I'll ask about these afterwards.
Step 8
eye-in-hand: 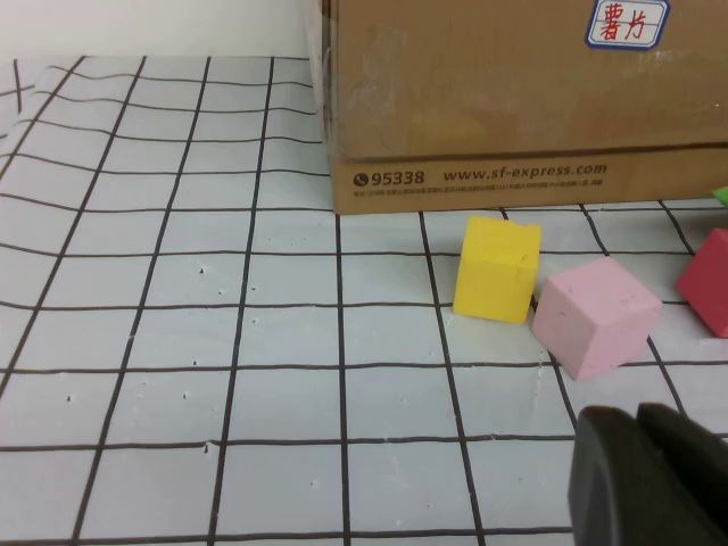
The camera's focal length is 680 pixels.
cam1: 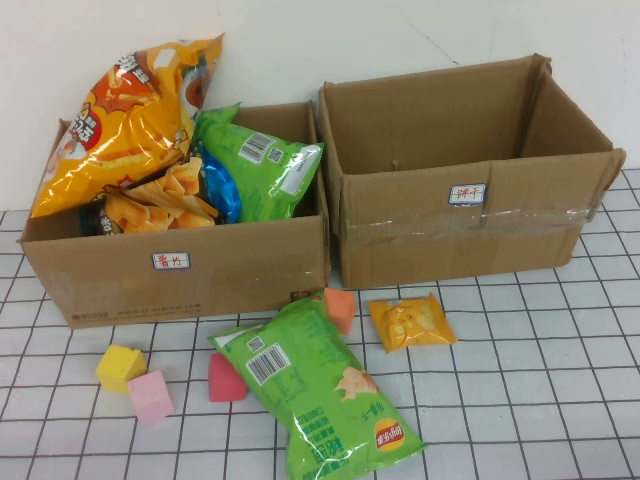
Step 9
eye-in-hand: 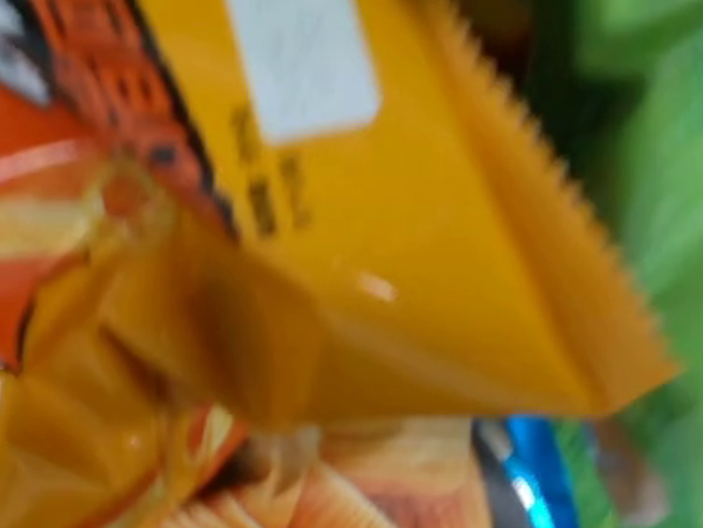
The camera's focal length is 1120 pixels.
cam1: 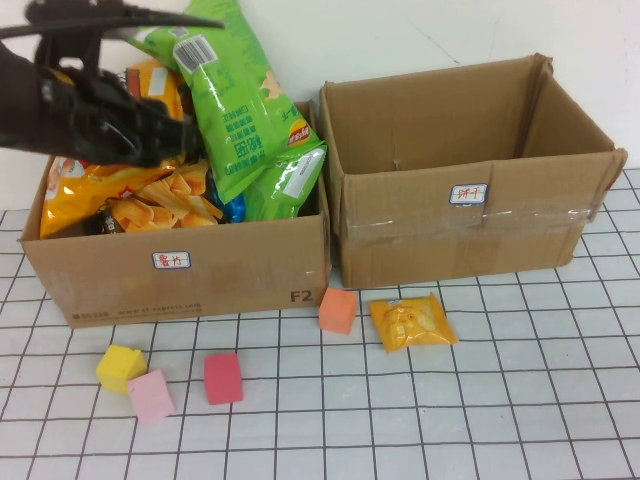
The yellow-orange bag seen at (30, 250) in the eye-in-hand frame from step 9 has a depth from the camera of 0.159 meters.
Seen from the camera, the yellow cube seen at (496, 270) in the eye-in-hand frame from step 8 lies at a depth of 0.320 meters.
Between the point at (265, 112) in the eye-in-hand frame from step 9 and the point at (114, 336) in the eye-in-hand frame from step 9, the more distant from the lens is the point at (114, 336) in the eye-in-hand frame from step 9.
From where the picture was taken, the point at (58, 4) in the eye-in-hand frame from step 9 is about 0.149 meters away.
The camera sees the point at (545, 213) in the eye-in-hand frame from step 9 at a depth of 0.145 meters.
